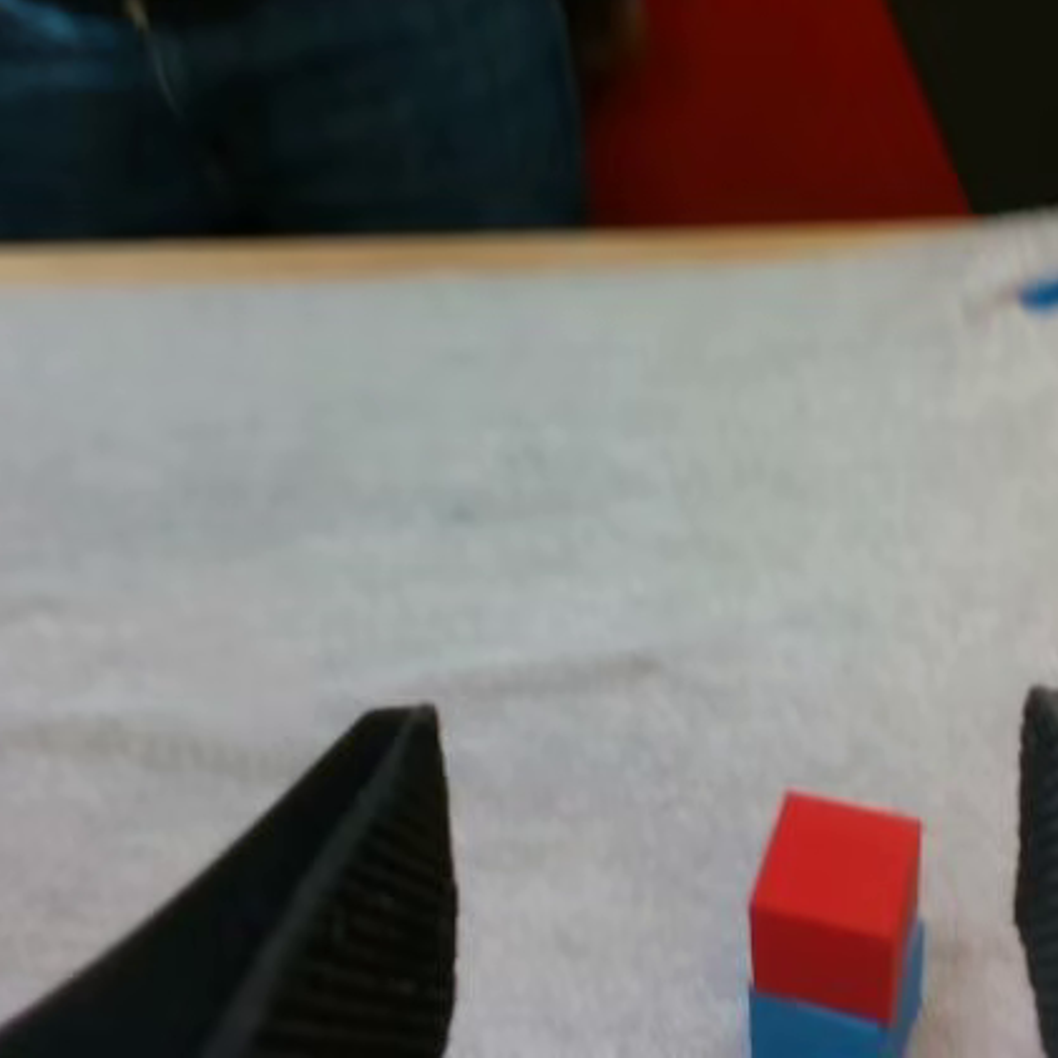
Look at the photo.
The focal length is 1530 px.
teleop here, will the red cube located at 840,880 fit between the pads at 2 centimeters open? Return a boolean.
false
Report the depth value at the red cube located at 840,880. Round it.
Estimated at 41 centimeters.
